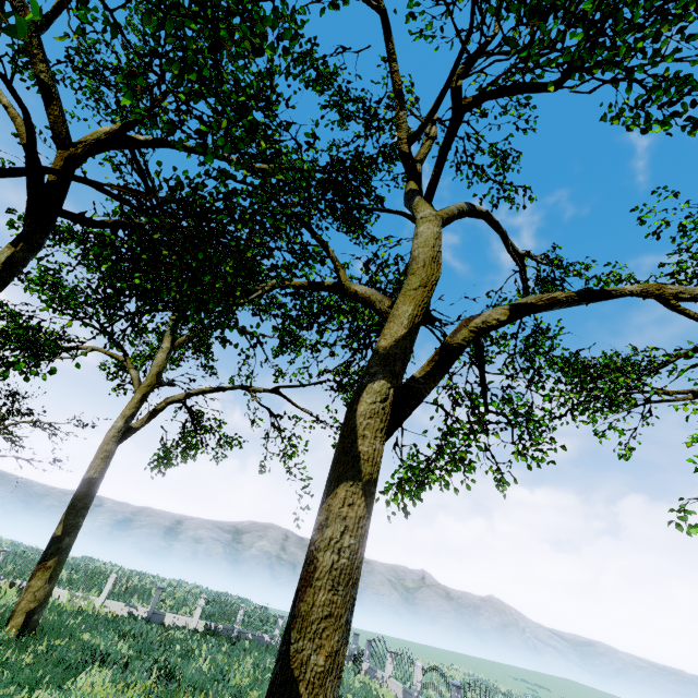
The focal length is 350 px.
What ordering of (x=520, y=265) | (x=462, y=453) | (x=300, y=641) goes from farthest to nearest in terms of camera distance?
1. (x=520, y=265)
2. (x=462, y=453)
3. (x=300, y=641)

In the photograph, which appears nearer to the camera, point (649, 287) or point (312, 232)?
point (649, 287)

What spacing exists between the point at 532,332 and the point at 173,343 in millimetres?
22493

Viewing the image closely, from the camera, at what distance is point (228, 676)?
54.3ft

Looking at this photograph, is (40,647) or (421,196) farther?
(40,647)

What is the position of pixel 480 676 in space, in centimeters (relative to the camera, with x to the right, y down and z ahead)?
(1416, 3530, 3759)

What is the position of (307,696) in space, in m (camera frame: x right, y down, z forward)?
(-0.46, 3.77, 3.78)

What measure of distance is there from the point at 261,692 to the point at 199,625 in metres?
11.2

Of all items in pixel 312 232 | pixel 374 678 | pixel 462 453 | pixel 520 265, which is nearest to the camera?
pixel 312 232

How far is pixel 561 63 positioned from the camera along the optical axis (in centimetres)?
789

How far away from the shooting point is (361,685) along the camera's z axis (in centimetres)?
2272

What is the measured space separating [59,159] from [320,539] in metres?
10.9

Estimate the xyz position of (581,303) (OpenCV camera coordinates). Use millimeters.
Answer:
(4795, -932, 7188)

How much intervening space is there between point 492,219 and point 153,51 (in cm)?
1053

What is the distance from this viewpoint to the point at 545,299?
22.8ft

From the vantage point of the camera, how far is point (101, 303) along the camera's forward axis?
463 inches

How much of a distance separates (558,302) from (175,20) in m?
13.1

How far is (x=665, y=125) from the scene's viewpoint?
8.27 meters

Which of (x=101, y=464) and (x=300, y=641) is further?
(x=101, y=464)

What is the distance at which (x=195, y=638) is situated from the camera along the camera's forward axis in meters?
21.7

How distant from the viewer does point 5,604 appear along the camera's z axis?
17.9 metres

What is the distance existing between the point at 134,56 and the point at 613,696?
99.8 m

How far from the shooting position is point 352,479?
16.0ft
